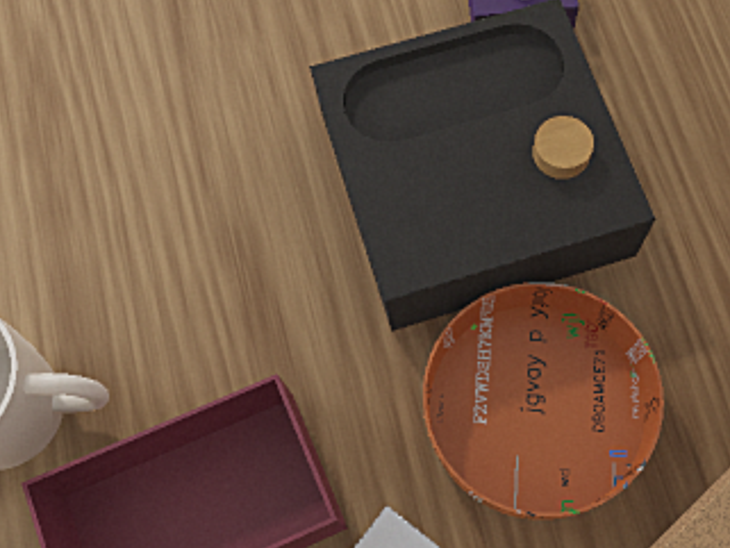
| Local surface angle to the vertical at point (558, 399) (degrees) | 90 deg |
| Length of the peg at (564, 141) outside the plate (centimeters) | 1.1 cm |
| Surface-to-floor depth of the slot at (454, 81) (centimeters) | 0.8 cm |
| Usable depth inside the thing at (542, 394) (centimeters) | 2.9 cm |
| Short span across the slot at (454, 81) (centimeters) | 5.2 cm |
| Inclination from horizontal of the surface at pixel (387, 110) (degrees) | 0 deg |
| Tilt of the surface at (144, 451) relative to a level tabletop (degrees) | 88 deg |
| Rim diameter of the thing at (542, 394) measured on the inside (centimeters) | 11.8 cm |
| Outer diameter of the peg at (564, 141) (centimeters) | 3.0 cm |
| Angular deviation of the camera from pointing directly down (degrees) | 23 deg |
